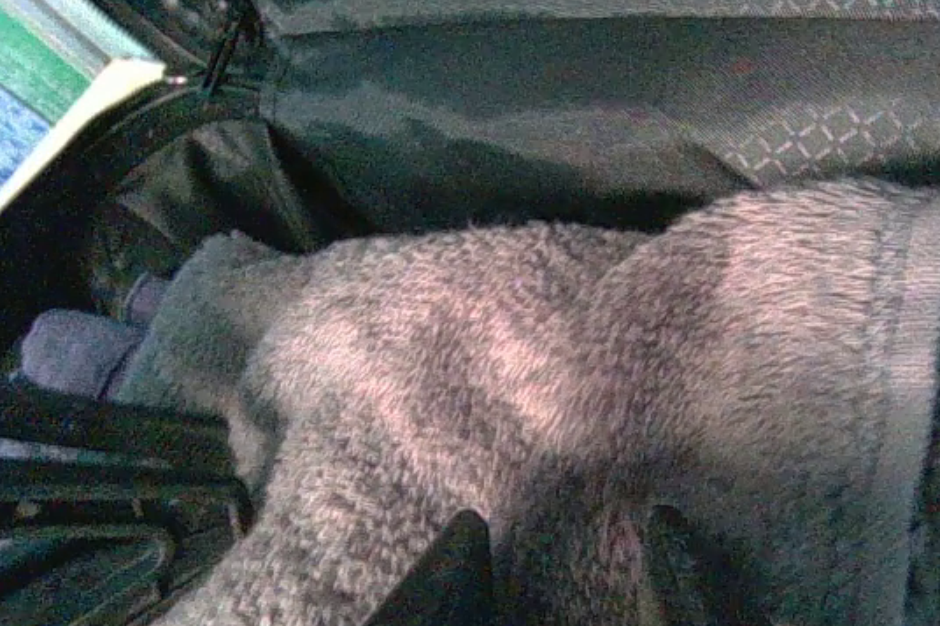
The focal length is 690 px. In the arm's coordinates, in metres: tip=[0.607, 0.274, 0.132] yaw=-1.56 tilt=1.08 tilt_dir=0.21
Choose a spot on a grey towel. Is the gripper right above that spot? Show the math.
Grey towel: pixel (519, 351)
Going straight down, the gripper lands at: (592, 563)
Error right in the picture ~ -0.016 m
Error up in the picture ~ 0.042 m
Picture right, in the arm's axes = (cos(yaw), sin(yaw)) = (cos(-1.56), sin(-1.56)) = (0.011, -1.000)
Picture up, in the arm's axes = (-sin(yaw), cos(yaw)) = (1.000, 0.011)
Move = error right * picture right + error up * picture up = -0.016 * (0.011, -1.000) + 0.042 * (1.000, 0.011) = (0.042, 0.016) m
Target = tip + move = (0.607, 0.274) + (0.042, 0.016) = (0.649, 0.290) m
Length of the move = sqrt(0.042**2 + 0.016**2) = 0.045 m
Lined up (within 0.02 m)? 0.045 >= 0.02, so no
